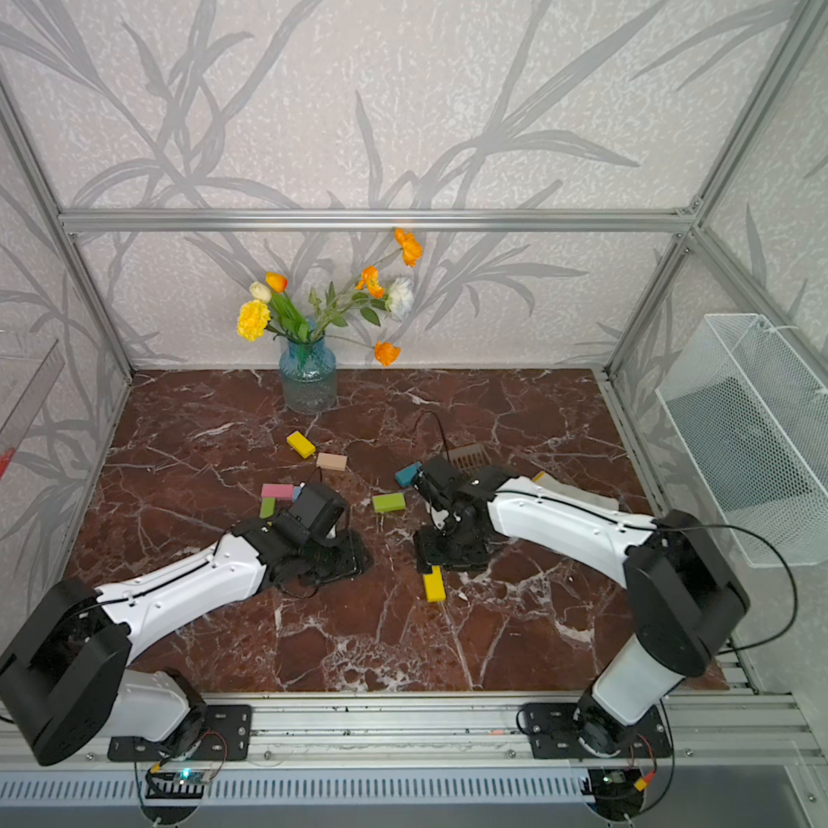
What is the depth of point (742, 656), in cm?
86.7
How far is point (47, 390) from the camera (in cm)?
76.9
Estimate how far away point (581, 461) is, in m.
1.075
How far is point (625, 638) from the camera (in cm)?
85.0
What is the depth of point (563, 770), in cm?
72.8
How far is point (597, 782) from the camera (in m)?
0.788
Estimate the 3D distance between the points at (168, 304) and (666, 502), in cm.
114.4
